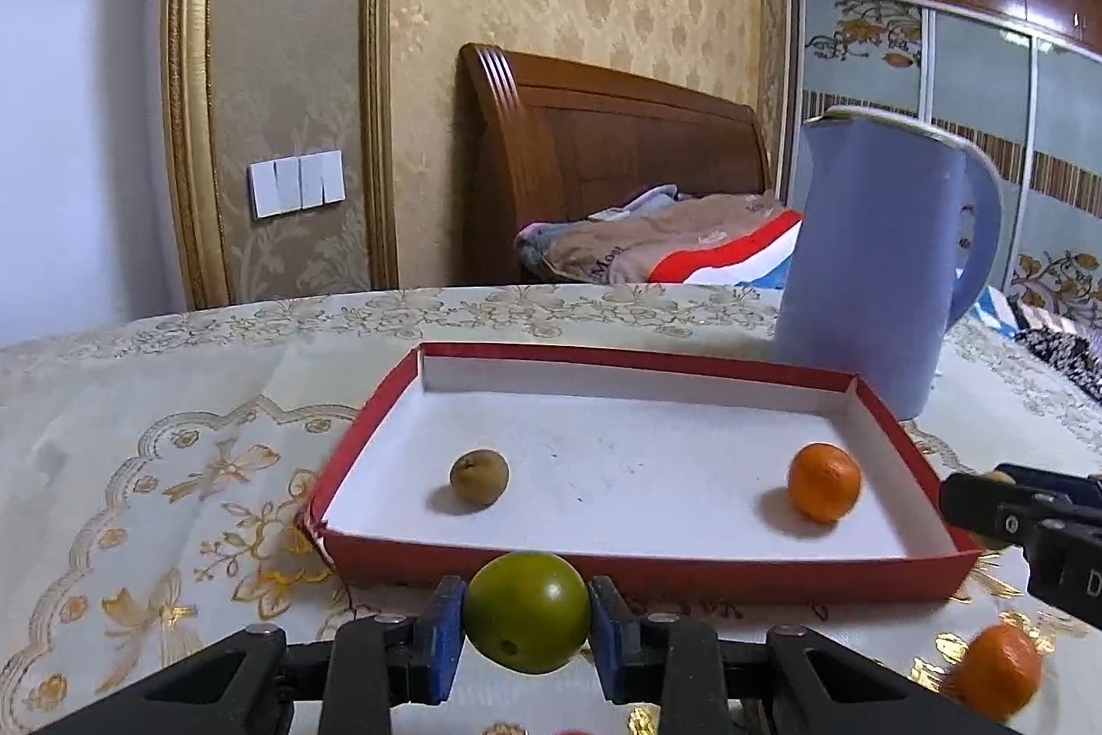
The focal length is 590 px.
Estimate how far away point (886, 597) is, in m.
0.239
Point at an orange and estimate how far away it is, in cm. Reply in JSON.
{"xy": [824, 478], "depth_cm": 28.0}
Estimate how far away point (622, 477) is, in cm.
32.9
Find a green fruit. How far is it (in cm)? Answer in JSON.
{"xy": [524, 608], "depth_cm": 13.6}
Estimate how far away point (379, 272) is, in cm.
105.3
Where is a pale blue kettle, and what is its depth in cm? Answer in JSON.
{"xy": [871, 298], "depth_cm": 37.4}
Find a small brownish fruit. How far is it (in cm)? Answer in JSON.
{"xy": [481, 475], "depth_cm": 29.4}
